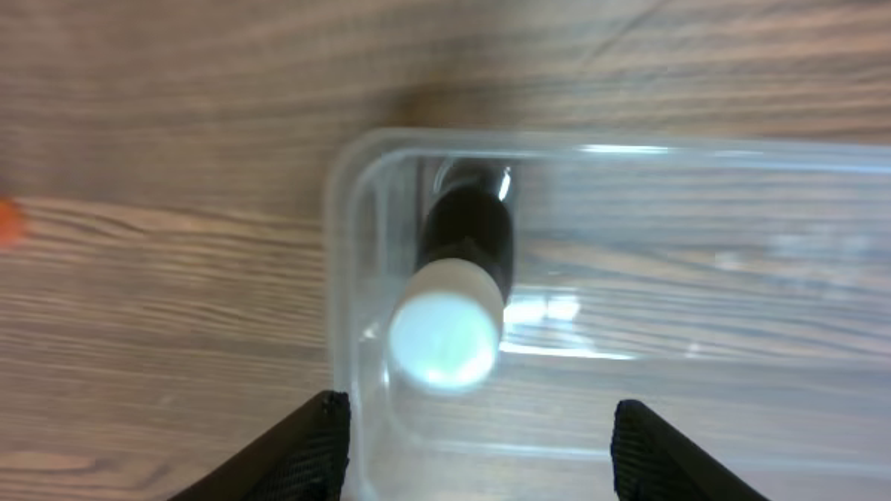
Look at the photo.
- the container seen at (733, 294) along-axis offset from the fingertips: 0.135 meters.
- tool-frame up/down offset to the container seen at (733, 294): 0.055 meters down.
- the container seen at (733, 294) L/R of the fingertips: Right.
